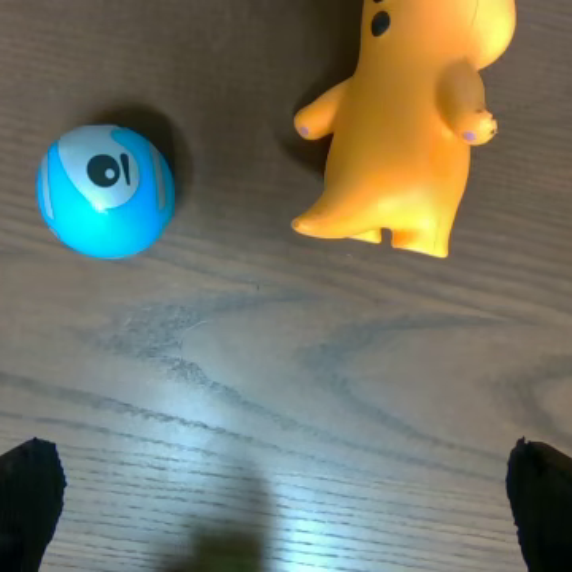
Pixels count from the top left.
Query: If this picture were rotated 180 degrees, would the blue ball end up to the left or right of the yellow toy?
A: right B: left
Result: A
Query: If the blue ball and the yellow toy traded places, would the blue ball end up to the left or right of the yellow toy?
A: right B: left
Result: A
